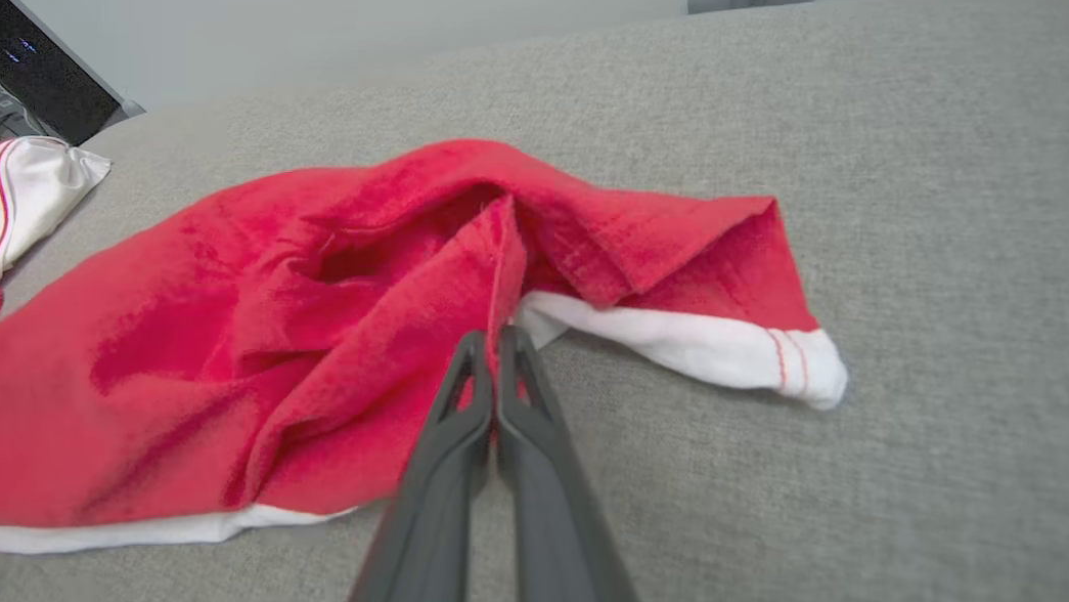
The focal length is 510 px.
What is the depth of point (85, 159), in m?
0.381
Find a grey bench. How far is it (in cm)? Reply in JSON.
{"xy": [939, 147], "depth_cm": 16.3}
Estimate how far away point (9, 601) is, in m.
0.179
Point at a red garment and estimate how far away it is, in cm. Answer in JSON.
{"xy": [243, 350], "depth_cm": 14.3}
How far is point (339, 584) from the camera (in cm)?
13.9
